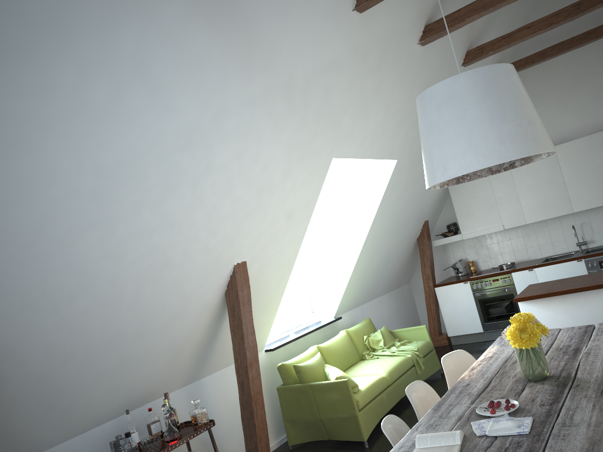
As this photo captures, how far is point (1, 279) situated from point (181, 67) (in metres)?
1.48

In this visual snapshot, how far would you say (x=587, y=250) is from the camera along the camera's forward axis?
7.08m

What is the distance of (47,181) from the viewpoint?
263 cm

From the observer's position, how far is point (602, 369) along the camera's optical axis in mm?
2750

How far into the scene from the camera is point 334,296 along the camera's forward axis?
260 inches

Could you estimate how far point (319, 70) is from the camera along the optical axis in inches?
158

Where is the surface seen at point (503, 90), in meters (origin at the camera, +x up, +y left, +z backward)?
(0.68, -1.01, -2.62)

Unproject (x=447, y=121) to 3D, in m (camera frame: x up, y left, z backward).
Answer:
(0.54, -0.75, -2.68)

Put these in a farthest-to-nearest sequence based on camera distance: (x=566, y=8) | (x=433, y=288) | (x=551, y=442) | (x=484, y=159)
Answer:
(x=433, y=288) > (x=566, y=8) > (x=484, y=159) > (x=551, y=442)

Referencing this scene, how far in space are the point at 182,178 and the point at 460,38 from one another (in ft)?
13.0

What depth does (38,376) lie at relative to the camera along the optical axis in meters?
3.17

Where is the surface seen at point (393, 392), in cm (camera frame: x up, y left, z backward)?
(-171, -94, -535)

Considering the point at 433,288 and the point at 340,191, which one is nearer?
the point at 340,191

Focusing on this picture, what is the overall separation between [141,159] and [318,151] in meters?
1.87

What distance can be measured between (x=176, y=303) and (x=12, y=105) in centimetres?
199

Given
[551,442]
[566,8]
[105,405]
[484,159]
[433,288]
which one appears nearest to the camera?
[551,442]

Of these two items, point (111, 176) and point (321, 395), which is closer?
point (111, 176)

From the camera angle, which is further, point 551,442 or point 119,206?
point 119,206

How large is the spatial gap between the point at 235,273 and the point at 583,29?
5869 millimetres

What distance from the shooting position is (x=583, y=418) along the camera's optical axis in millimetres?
2234

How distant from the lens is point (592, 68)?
6.93m

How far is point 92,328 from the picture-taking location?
3.35 meters

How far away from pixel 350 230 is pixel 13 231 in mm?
4292
